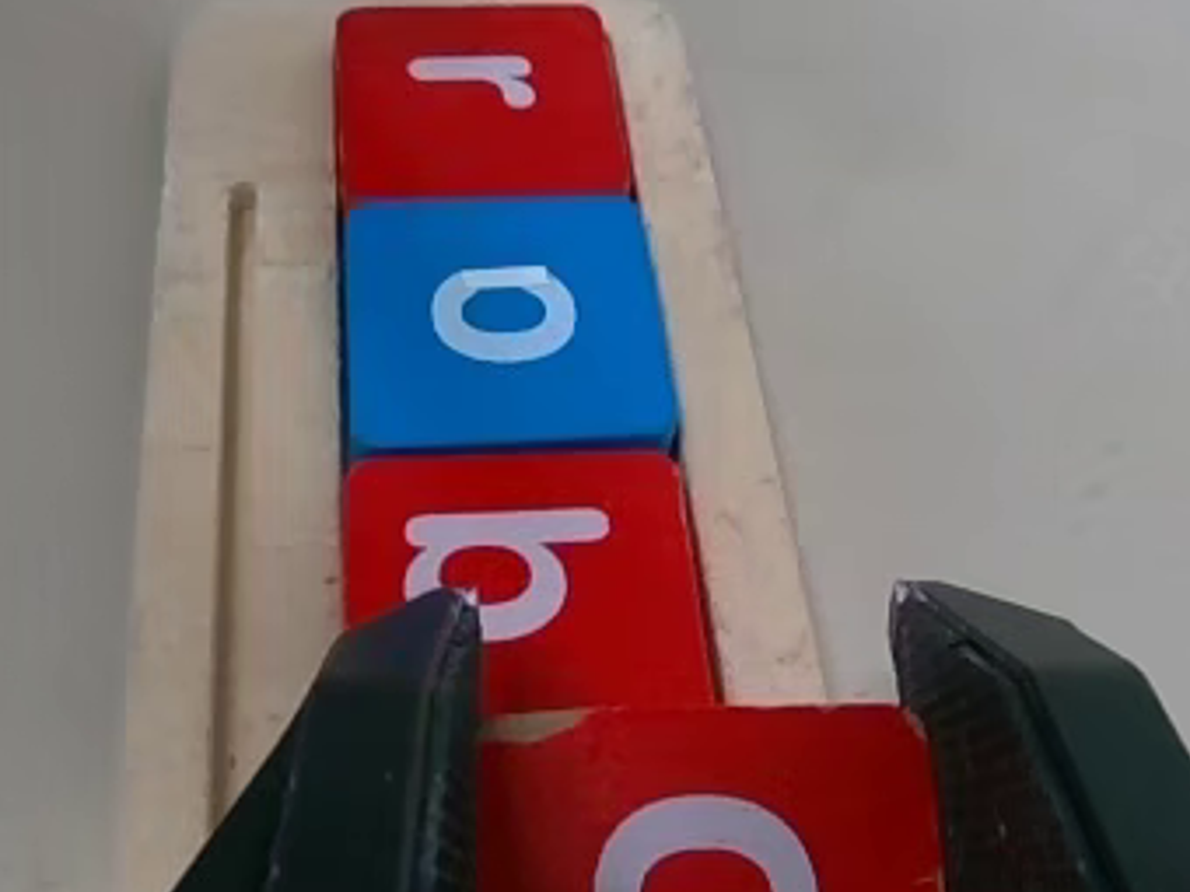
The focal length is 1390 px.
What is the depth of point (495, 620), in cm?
11.4
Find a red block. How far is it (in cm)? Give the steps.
Location: (568, 543)
Endpoints: (344, 587), (697, 578)
Size in the image = sqrt((697 - 344)**2 + (587 - 578)**2) = 353 px
Real size ~ 3.0 cm
Distance from the camera = focal length * real size / size in the image = 1390 * 3.0 / 353 = 11.8 cm
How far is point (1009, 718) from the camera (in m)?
0.08
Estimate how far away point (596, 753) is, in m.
0.09
